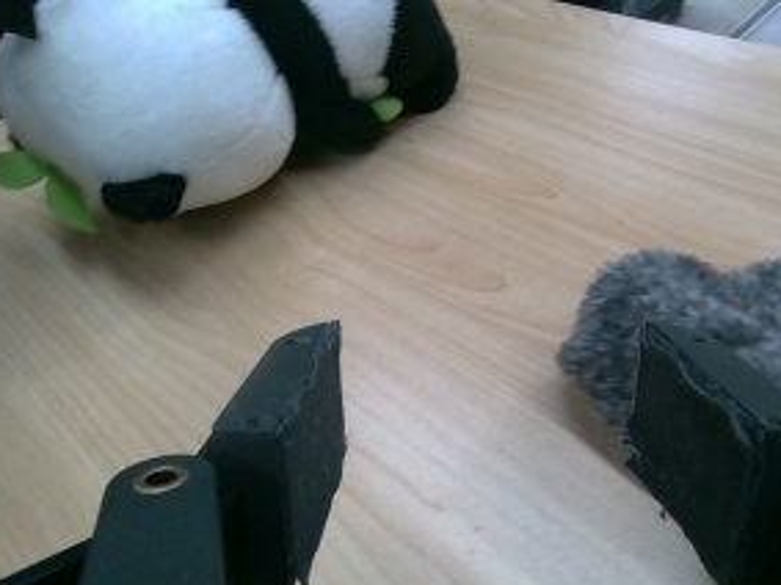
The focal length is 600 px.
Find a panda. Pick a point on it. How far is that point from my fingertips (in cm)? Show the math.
Where the fingertips would meet: at (487, 366), depth ≈ 11.2 cm
Panda: at (164, 95), depth ≈ 25.2 cm
Ahead = object depth - fingertip depth = 25.2 - 11.2 = 14.0 cm
Right of the fingertips ≈ -12.5 cm
Down from the fingertips ≈ -10.6 cm
Total distance = sqrt(ahead^2 + right^2 + down^2) = sqrt(14.0^2 + (-12.5)^2 + (-10.6)^2) = 21.6 cm
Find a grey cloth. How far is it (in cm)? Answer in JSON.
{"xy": [757, 304], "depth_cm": 19.8}
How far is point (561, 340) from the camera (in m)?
0.242
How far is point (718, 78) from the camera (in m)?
0.345
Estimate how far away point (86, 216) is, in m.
0.290
